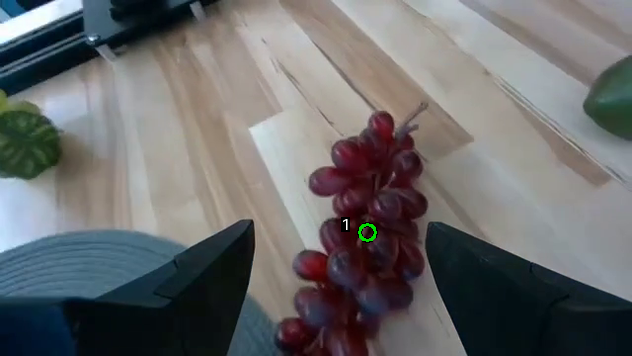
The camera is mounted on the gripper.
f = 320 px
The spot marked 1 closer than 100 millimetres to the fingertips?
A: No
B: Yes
B: Yes
